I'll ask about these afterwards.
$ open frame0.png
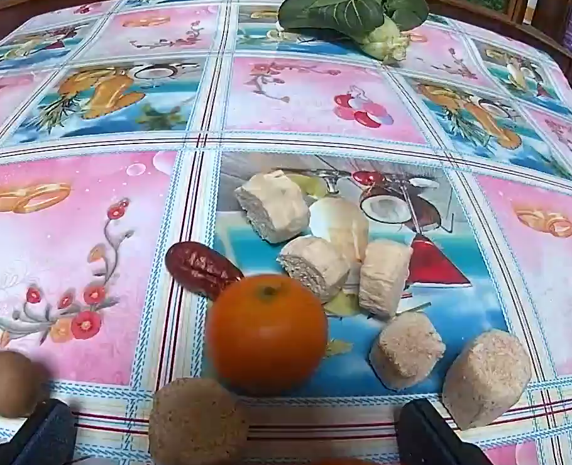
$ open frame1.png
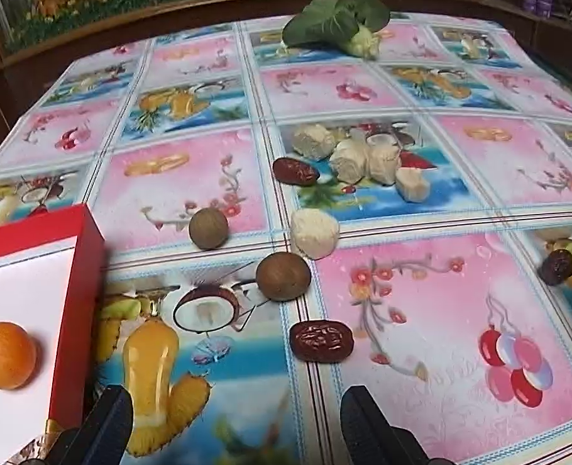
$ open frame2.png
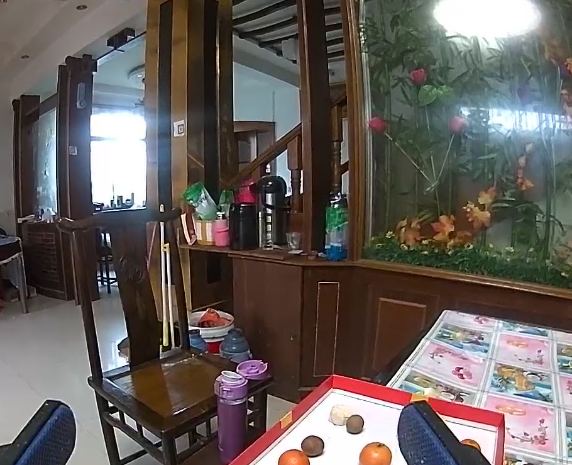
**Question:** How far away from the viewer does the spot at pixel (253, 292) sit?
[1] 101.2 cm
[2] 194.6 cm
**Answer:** 2

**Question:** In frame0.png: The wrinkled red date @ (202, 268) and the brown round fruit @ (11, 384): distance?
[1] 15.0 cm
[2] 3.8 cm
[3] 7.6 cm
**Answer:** 3

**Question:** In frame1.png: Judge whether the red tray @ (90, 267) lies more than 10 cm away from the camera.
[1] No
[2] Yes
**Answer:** 2

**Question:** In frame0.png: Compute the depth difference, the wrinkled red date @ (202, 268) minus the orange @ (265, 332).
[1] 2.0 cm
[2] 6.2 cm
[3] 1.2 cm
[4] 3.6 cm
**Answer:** 4

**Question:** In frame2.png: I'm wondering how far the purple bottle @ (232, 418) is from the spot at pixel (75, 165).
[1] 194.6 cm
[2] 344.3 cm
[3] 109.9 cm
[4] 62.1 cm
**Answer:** 2

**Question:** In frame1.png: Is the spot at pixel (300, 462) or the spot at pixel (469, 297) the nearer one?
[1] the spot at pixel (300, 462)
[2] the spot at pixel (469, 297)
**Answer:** 1

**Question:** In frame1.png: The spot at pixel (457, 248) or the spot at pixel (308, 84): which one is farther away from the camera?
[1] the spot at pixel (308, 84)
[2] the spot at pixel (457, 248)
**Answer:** 1

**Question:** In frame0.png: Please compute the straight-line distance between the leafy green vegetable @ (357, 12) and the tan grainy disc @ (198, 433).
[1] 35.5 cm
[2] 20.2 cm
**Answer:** 1

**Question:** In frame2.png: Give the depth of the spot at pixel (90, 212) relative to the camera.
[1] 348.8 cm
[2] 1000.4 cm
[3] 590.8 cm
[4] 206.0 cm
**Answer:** 1

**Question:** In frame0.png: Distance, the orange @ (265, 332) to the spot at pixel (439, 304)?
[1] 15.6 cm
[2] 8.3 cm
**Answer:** 2

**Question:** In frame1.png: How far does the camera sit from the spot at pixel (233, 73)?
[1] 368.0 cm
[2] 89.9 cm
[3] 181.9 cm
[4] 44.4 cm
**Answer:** 4

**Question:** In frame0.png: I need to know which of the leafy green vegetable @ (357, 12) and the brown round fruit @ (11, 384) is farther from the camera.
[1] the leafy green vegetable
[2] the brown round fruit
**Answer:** 1

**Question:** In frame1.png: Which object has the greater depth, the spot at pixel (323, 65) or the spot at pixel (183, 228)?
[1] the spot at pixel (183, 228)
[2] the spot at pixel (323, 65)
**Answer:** 2

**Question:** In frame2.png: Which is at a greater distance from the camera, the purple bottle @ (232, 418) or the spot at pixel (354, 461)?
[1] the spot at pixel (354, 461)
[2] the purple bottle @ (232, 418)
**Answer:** 2

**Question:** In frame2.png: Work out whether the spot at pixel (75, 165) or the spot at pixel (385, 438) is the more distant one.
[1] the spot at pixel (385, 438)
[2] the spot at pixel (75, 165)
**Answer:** 2

